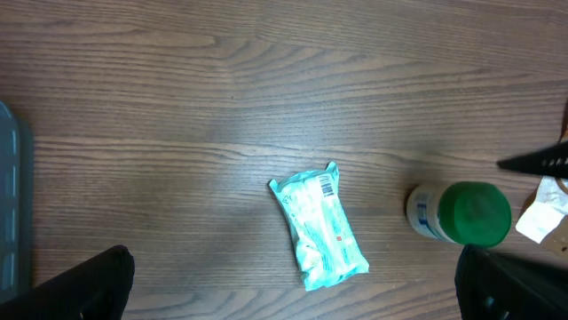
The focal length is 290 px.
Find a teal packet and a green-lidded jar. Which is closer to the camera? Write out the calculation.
Teal packet: at (330, 258), depth ≈ 30.9 cm
Green-lidded jar: at (458, 212), depth ≈ 27.8 cm
Comparison: 27.8 < 30.9
Answer: green-lidded jar
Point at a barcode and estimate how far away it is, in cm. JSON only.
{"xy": [324, 178], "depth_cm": 32.1}
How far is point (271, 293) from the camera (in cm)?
32.3
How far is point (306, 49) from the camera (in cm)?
34.9
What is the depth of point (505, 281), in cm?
6.9
